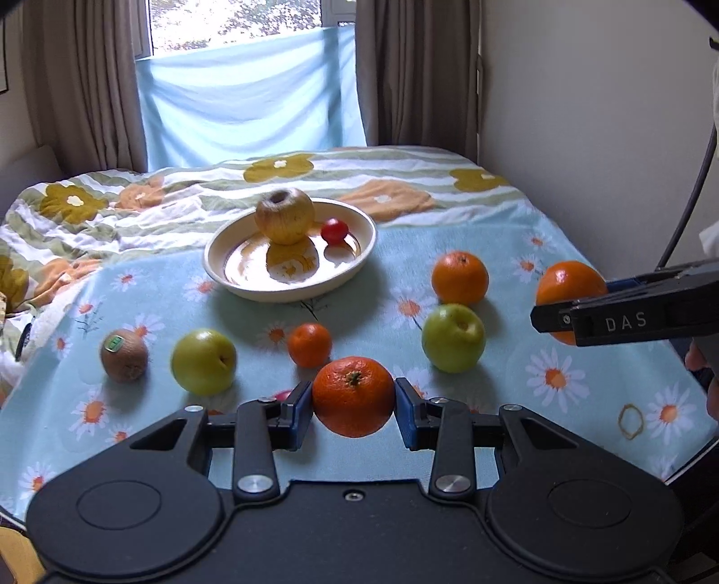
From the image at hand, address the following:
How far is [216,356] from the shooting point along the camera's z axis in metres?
0.23

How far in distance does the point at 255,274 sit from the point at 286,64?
1.43 meters

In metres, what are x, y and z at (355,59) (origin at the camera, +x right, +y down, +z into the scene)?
(0.006, -1.116, 1.171)

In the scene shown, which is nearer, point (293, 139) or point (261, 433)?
point (261, 433)

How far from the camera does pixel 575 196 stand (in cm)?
83.2

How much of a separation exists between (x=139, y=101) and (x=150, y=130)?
184 millimetres

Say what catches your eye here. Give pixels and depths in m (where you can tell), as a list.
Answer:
- yellow apple (284, 215): 0.360 m
- small tangerine (309, 344): 0.257 m
- kiwi (123, 354): 0.243 m
- cream bowl (215, 265)
- red tomato (334, 230): 0.384 m

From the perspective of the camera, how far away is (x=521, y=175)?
1101mm

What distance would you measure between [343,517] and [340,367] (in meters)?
0.09

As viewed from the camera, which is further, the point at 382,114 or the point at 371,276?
the point at 382,114

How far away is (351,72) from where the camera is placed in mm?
1301

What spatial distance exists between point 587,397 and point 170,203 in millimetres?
1210

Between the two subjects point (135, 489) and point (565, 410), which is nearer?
point (135, 489)

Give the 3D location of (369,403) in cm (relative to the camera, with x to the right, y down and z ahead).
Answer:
(0.6, 3.7, 13.1)

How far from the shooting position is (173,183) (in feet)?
3.51

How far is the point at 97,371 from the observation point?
0.27 m

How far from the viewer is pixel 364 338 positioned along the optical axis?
29.5 cm

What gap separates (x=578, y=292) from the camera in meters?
0.18
